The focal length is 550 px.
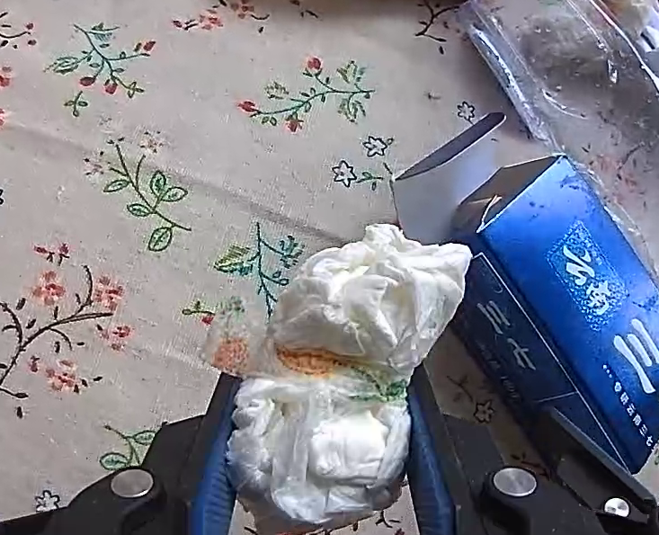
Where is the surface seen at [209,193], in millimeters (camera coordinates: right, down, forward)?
(-42, -25, 189)

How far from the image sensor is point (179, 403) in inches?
6.70

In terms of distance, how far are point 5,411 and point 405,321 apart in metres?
0.134

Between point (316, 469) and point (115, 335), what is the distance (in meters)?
0.103

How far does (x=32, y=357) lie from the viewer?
16.0cm

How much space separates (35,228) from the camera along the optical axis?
0.169m

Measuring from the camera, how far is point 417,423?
0.098 meters

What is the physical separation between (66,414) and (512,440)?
0.160m

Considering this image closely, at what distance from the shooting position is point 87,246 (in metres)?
0.173

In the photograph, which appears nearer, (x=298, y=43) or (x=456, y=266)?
(x=456, y=266)

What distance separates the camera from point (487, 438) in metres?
0.093

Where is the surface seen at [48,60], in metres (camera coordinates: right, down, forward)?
(-0.108, -0.078, 0.183)

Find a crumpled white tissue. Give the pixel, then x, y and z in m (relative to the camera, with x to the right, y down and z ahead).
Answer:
(344, 368), at (0.003, 0.019, 0.106)

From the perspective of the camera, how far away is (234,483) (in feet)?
0.313

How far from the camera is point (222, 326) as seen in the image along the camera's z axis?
0.589 ft

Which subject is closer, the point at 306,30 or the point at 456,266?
the point at 456,266

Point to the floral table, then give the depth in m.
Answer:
[48,152], 0.176 m

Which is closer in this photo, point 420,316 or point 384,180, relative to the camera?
point 420,316

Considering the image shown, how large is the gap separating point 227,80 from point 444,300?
5.33 inches
